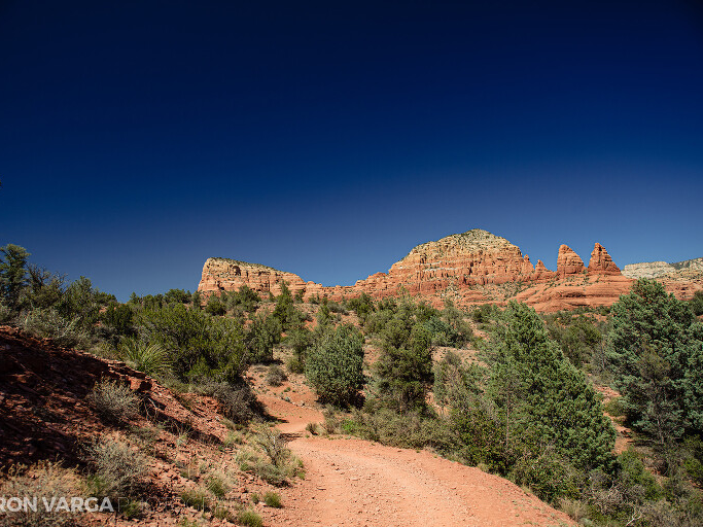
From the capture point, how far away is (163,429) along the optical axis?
7.53m

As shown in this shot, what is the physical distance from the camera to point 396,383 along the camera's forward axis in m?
18.8

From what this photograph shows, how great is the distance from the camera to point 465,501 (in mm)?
8077

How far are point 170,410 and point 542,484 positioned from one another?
11617mm

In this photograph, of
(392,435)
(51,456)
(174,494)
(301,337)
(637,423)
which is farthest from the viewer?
(301,337)

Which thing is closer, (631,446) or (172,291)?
(631,446)

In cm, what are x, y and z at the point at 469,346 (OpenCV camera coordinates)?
(1560, 1111, 4206)

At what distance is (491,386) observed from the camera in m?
16.6

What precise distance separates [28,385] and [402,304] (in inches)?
782

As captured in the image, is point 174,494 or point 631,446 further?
point 631,446

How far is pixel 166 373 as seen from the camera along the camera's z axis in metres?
13.0

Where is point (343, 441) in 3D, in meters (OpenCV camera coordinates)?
(-0.41, 8.10, 14.18)

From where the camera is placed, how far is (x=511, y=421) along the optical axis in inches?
516

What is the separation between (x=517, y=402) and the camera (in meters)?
15.0

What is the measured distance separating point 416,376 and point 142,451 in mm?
16120

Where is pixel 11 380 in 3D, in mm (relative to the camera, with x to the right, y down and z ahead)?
(-6050, 2090, 5351)

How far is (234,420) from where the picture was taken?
13.2m

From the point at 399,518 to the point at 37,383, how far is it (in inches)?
316

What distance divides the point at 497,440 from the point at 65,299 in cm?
2628

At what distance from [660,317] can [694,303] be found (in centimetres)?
4055

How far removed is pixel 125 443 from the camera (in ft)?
18.3

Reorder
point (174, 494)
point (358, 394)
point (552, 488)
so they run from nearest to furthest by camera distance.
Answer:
point (174, 494) → point (552, 488) → point (358, 394)

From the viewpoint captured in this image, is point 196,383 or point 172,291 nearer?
point 196,383
